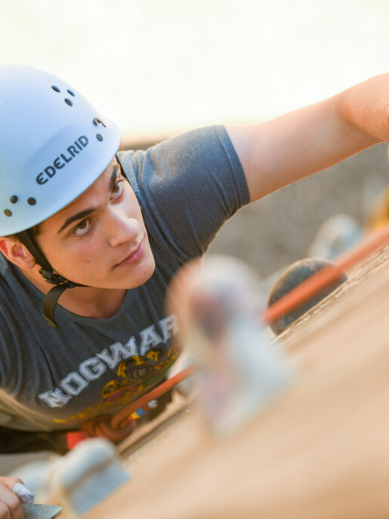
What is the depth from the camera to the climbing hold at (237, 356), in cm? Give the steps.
Opposite edges: (197, 260), (256, 415)
Physical size parallel to the image plane ≈ 11.0 cm
Apparent size = √((256 − 197)² + (415 − 260)²) = 166 px
Focal length ≈ 1780 px
Depth = focal length × physical size / apparent size = 1780 × 11.0 / 166 = 118.0 cm
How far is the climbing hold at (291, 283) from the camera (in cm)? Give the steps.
Opposite edges: (272, 331), (343, 273)
Physical size parallel to the image plane ≈ 12.1 cm
Apparent size = √((343 − 272)² + (331 − 273)²) = 92 px
Depth = focal length × physical size / apparent size = 1780 × 12.1 / 92 = 234.1 cm
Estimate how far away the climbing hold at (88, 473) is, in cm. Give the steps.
Opposite edges: (53, 496), (117, 450)
Physical size parallel to the image plane ≈ 8.1 cm
Apparent size = √((117 − 53)² + (496 − 450)²) = 79 px
Depth = focal length × physical size / apparent size = 1780 × 8.1 / 79 = 182.5 cm
